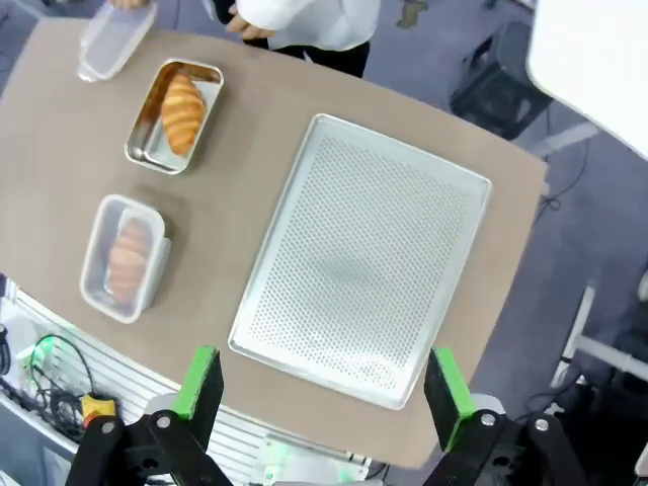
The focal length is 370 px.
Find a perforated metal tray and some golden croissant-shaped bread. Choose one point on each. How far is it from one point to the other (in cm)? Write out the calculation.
Perforated metal tray: at (375, 225), depth ≈ 56.6 cm
Golden croissant-shaped bread: at (183, 105), depth ≈ 52.6 cm
Offset across the image ≈ 35.9 cm
Depth offset = 56.6 - 52.6 = 4.0 cm
Total distance = √(offset across the image² + depth offset²) = √(35.9² + 4.0²) = 36.1 cm
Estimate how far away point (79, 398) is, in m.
0.73
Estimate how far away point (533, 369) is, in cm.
143.2
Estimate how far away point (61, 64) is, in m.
0.57
